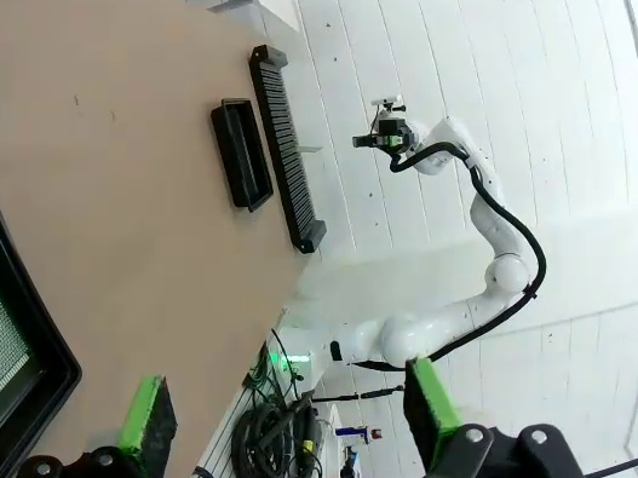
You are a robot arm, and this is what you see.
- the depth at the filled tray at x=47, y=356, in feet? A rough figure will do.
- Approx. 1 foot
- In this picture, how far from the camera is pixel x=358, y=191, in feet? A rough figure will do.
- Approx. 7 feet
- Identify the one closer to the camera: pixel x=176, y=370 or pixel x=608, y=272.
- Pixel x=176, y=370
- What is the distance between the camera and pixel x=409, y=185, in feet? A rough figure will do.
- Approx. 7 feet
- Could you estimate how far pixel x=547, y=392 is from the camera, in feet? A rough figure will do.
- Approx. 7 feet
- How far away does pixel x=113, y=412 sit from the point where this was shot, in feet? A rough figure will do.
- Approx. 1 foot
